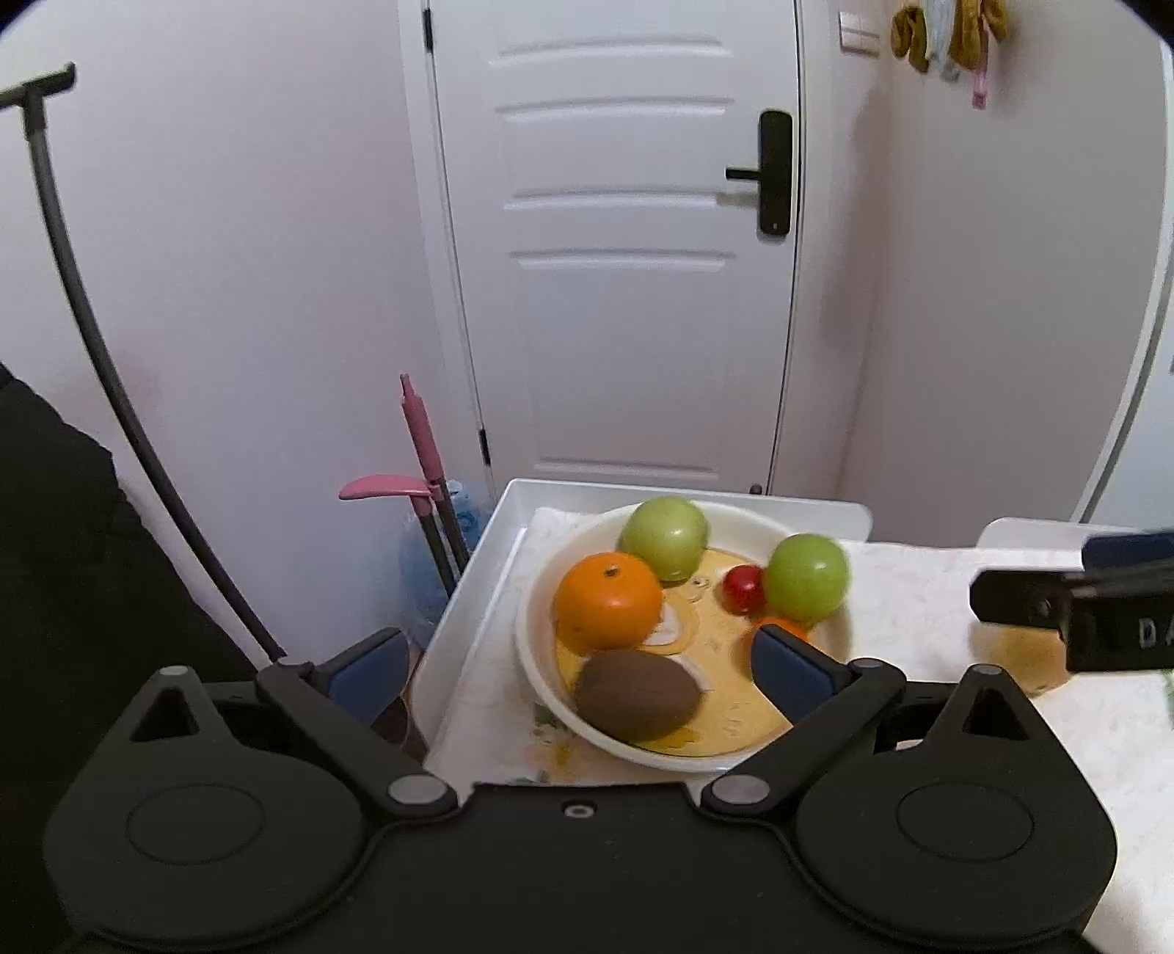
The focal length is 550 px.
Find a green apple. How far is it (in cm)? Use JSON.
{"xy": [666, 531], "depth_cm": 33.9}
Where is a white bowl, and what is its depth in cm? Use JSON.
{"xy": [735, 531], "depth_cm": 37.7}
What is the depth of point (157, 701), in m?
0.070
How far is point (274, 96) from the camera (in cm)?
56.6
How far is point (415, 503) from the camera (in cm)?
57.5
